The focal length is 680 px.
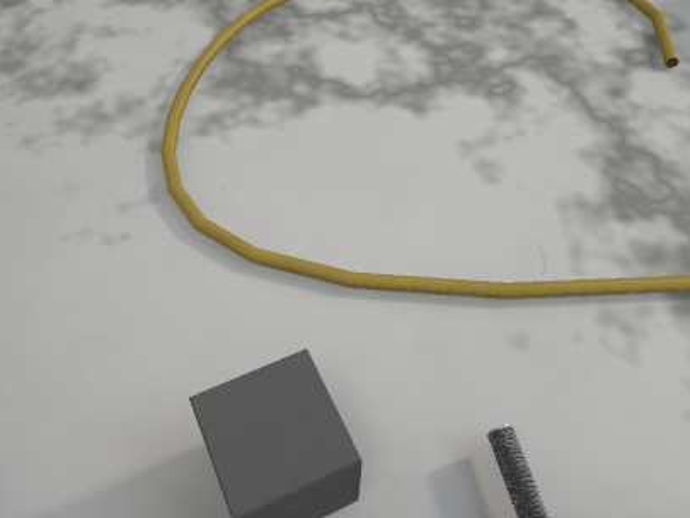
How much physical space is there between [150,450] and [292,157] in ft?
0.40

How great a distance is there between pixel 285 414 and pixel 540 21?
235mm

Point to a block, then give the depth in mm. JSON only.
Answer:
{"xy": [278, 448], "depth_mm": 166}

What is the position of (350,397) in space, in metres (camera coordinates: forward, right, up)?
(0.208, 0.001, -0.041)

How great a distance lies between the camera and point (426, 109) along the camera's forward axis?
0.28 meters

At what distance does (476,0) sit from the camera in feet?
1.07

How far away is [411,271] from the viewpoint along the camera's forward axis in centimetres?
23.5

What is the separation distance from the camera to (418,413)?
8.10 inches

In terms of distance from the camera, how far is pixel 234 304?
22.6 centimetres

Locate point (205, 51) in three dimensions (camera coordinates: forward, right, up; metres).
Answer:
(0.293, -0.061, 0.091)

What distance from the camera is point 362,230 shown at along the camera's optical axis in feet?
0.80

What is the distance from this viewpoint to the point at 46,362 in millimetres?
213

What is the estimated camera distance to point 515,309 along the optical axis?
0.23m
